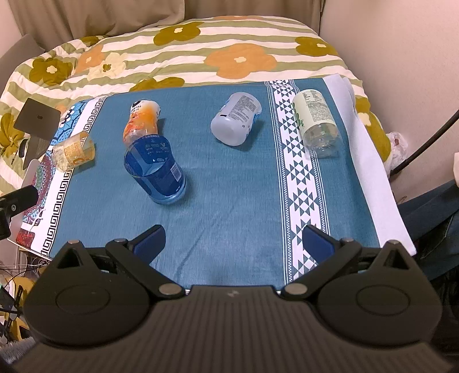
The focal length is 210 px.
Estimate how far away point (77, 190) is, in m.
0.322
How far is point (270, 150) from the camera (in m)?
0.344
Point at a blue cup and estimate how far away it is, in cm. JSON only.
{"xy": [150, 162], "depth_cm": 28.9}
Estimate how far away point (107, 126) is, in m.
0.393
